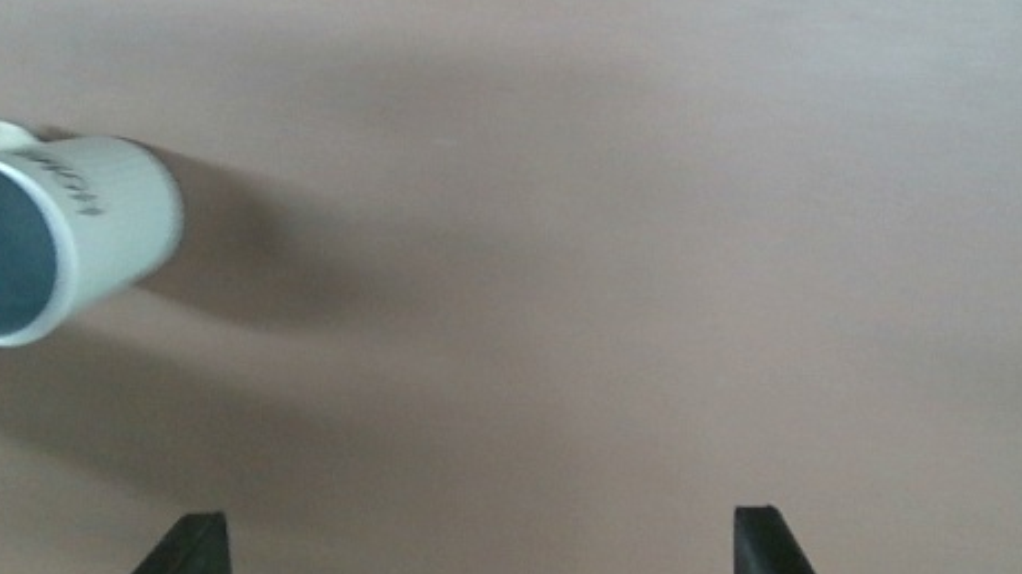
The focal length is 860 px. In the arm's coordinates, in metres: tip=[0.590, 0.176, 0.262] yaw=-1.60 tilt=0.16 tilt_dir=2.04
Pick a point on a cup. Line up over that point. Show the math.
Cup: pixel (23, 231)
Going straight down, the gripper lands at: (588, 227)
Offset right in the picture ≈ -0.269 m
Offset up in the picture ≈ 0.006 m
Picture right, in the arm's axes = (cos(yaw), sin(yaw)) = (cos(-1.60), sin(-1.60)) = (-0.029, -1.000)
Picture up, in the arm's axes = (-sin(yaw), cos(yaw)) = (1.000, -0.029)
Move = offset right × picture right + offset up × picture up = -0.269 × (-0.029, -1.000) + 0.006 × (1.000, -0.029) = (0.014, 0.269) m
Goal = tip + move = (0.590, 0.176) + (0.014, 0.269) = (0.604, 0.445) m
Distance to move = √(0.014² + 0.269²) = 0.269 m
Lined up before moving (within 0.02 m)? 0.269 ≥ 0.02, so no
